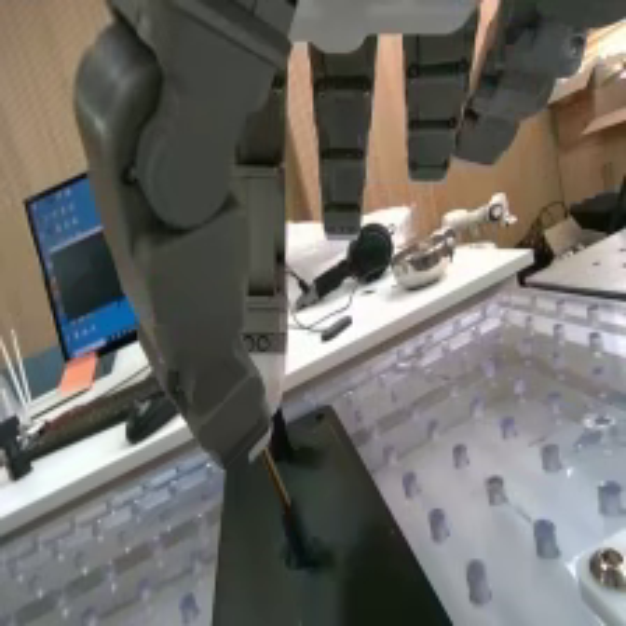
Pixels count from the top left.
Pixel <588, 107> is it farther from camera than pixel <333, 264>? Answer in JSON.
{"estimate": true}
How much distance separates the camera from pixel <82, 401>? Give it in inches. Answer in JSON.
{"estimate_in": 41.2}
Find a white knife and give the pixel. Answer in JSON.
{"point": null}
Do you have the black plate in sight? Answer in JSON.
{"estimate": true}
